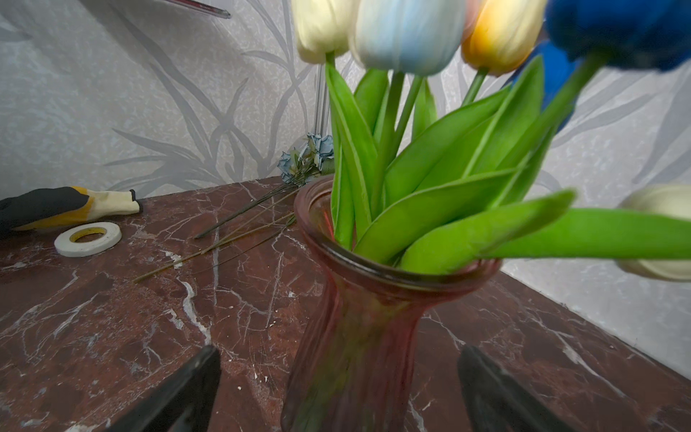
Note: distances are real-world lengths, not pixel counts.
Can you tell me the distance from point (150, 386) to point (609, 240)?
0.34 meters

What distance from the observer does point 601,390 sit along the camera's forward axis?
29.7 cm

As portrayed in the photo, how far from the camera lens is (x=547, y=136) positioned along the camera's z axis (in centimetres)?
8.4

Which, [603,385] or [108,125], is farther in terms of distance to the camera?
[108,125]

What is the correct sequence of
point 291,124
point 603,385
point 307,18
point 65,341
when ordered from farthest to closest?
point 291,124
point 603,385
point 65,341
point 307,18

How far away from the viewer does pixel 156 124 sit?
0.53 metres

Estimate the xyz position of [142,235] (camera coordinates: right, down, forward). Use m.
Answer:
(-0.326, 0.027, 0.409)

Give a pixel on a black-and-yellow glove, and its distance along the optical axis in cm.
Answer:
(63, 207), 37.5 cm

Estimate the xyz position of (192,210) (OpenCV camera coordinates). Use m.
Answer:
(-0.289, -0.013, 0.489)

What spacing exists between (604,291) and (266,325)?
544 mm

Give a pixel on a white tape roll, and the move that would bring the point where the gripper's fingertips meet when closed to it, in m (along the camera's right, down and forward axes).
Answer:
[87, 238], offset (-0.390, -0.020, 0.287)

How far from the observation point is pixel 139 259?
364 millimetres

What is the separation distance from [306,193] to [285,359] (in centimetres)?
22.2

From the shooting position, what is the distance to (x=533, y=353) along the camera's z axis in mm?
328

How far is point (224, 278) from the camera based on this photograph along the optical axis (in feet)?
1.17

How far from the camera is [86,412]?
0.691 ft

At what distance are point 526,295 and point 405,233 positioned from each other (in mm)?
457

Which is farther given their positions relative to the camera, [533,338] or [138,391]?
[533,338]

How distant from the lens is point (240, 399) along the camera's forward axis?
9.28 inches
